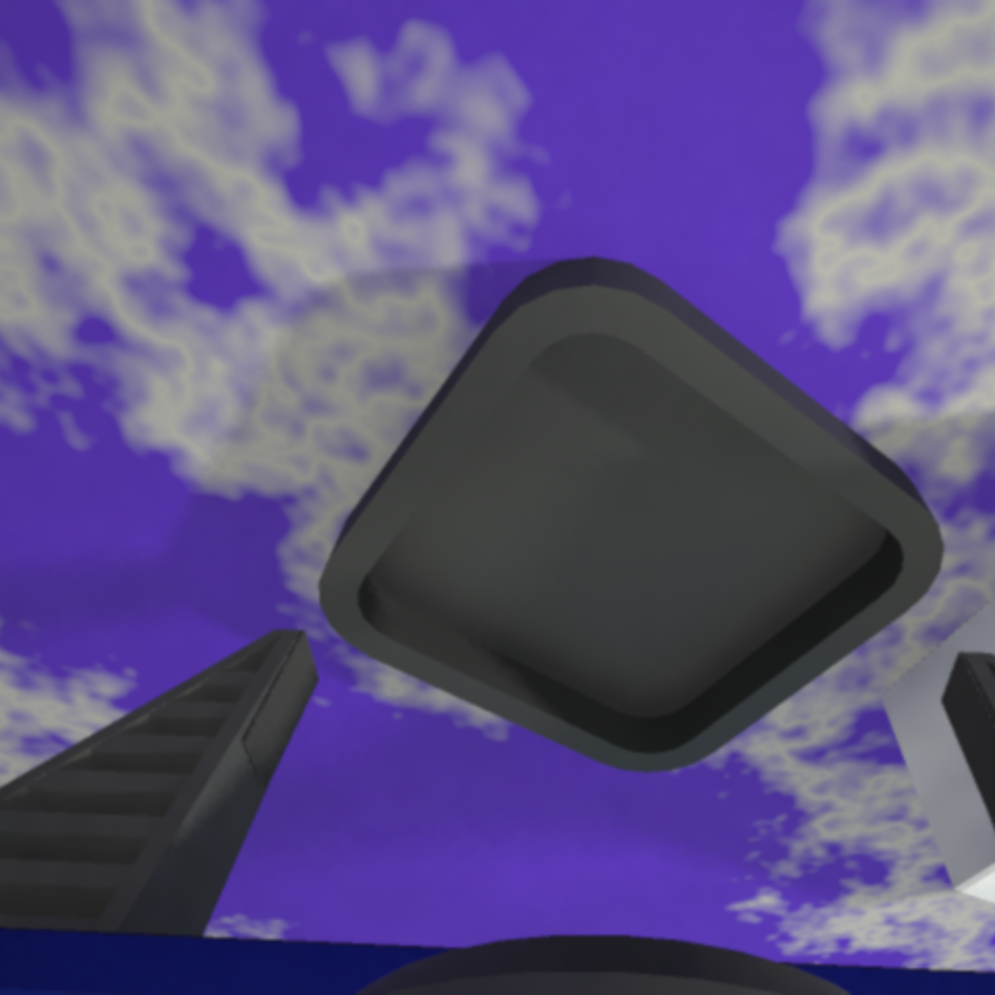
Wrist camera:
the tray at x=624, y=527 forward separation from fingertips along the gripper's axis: 4 centimeters
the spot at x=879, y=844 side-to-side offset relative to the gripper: 8 centimeters to the right
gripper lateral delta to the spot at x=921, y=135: 4 centimeters to the right
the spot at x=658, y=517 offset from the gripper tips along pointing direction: 4 centimeters
